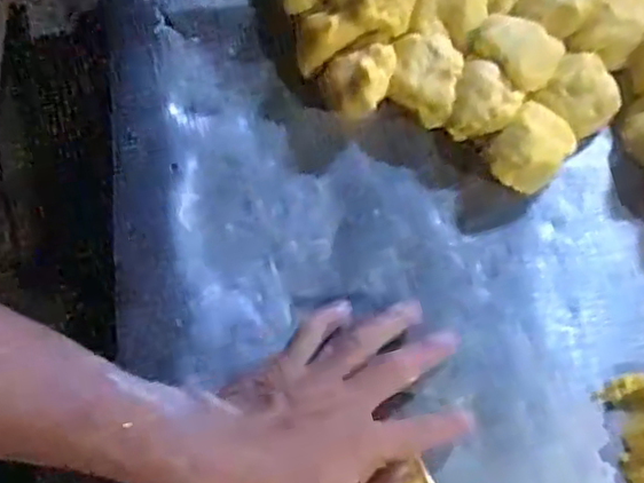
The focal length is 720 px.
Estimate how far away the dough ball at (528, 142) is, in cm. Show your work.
Endpoints: (561, 116), (499, 184)
True size ≈ 6.2 cm
Size in pixels = √((561 − 499)² + (184 − 116)²) = 92 px
Depth = focal length × true size / size in pixels = 720 × 6.2 / 92 = 48.5 cm
